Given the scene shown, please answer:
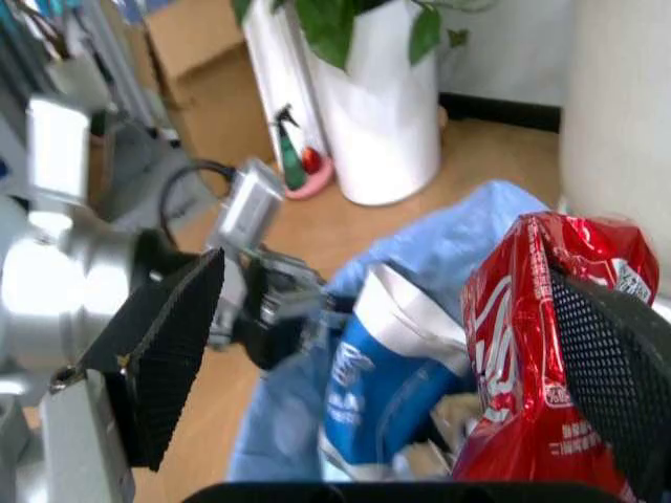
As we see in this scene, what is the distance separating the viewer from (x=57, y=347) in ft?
0.70

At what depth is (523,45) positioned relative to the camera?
1041 millimetres

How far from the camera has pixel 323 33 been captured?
0.78 meters

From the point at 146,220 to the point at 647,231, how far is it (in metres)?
1.57

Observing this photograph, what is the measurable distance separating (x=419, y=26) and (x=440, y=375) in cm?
64.1

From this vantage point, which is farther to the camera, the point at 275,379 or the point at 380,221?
the point at 380,221

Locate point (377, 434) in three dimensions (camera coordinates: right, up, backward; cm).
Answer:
(3.4, -10.0, -25.0)

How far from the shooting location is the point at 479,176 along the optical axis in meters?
1.04

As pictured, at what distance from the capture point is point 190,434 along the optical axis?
0.75 metres

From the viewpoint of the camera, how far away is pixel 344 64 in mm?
803

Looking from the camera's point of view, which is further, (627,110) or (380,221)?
(380,221)

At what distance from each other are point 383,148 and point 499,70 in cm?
49.9

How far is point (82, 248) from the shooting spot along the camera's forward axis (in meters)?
0.21

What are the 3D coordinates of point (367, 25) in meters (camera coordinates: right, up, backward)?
(0.087, 0.421, -0.826)

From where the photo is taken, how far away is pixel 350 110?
959 millimetres

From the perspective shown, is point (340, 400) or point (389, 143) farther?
point (389, 143)

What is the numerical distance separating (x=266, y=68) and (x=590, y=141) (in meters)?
1.05
